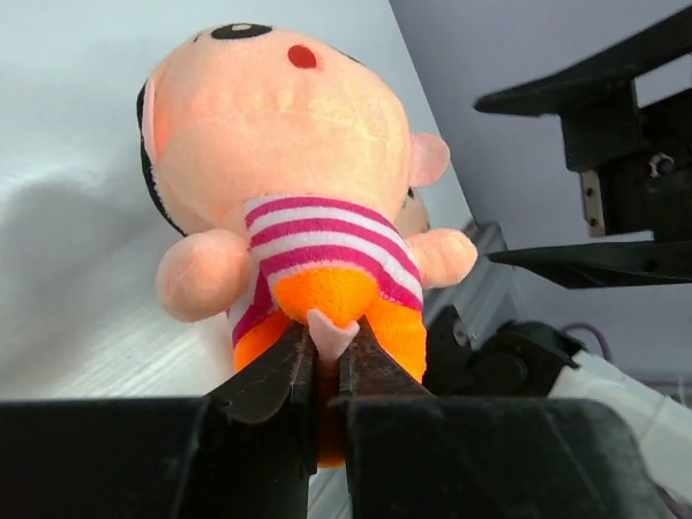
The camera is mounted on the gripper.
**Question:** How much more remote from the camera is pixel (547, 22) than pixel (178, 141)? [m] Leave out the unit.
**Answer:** 0.370

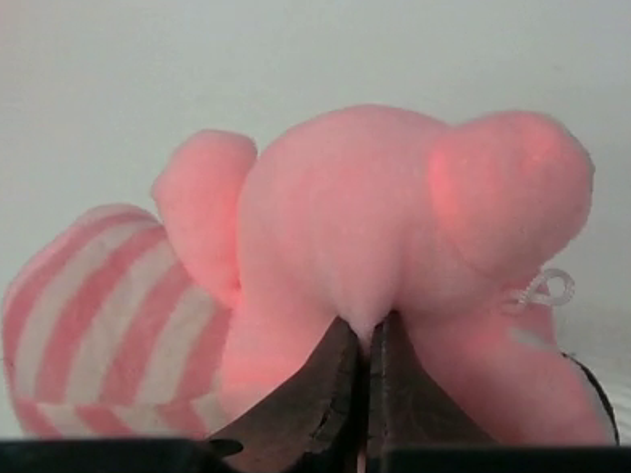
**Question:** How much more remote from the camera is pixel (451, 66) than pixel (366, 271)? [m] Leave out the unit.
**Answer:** 0.259

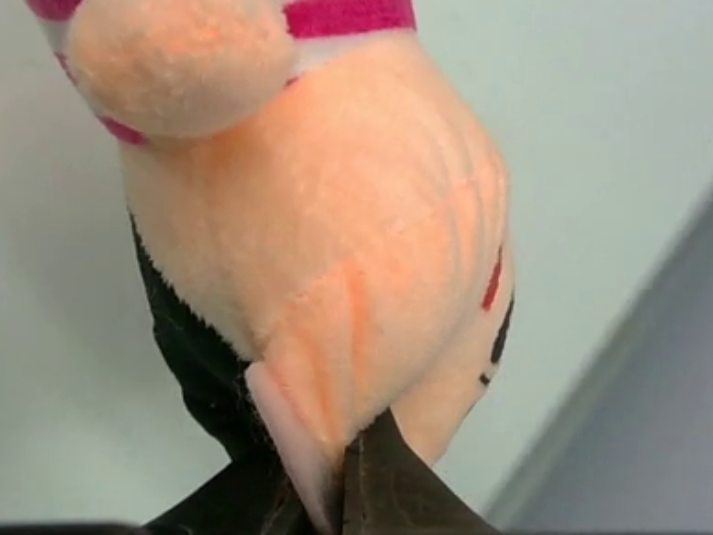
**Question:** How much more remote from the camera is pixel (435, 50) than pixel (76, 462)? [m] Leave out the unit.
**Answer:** 0.084

